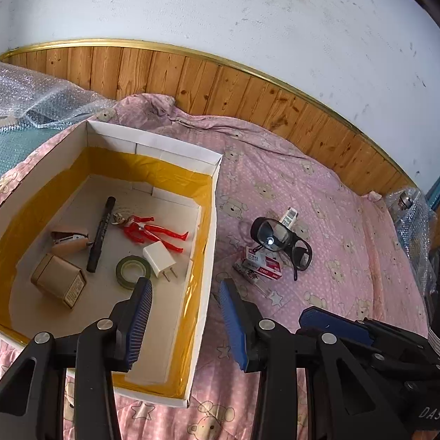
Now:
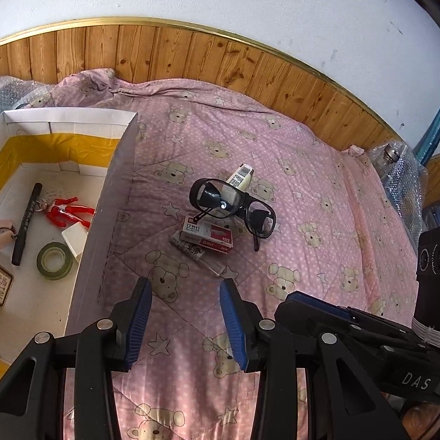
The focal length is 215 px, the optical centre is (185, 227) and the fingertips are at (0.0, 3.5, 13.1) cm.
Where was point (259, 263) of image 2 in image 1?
[297, 290]
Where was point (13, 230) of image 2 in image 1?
[88, 238]
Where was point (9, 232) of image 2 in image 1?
[84, 239]
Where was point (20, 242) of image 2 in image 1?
[96, 251]
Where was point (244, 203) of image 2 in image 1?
[292, 241]
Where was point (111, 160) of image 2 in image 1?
[213, 196]
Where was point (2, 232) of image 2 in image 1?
[77, 237]
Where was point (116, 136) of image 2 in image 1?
[199, 171]
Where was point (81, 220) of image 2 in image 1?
[160, 239]
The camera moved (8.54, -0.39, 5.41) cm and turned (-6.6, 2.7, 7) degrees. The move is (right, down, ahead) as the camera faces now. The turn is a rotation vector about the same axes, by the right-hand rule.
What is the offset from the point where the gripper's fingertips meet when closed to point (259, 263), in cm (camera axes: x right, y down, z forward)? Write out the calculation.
Same point in image 1: (297, 290)
Lens distortion: too large to triangulate
Estimated depth ≈ 29.9 cm
Right of the camera ≈ 10.9 cm
Down from the camera ≈ 5.2 cm
From the fingertips = (right, down, depth) - fingertips = (10.9, 5.2, 29.9) - (0.0, 3.5, 13.1) = (10.9, 1.7, 16.8) cm
Is that point where the fingertips would close? no
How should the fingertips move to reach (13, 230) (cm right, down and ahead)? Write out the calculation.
Same point in image 1: (88, 238)
Lens distortion: too large to triangulate
Estimated depth ≈ 23.0 cm
Right of the camera ≈ -23.9 cm
Down from the camera ≈ 0.4 cm
From the fingertips = (right, down, depth) - fingertips = (-23.9, 0.4, 23.0) - (0.0, 3.5, 13.1) = (-23.9, -3.1, 9.9) cm
Is that point where the fingertips would close? no
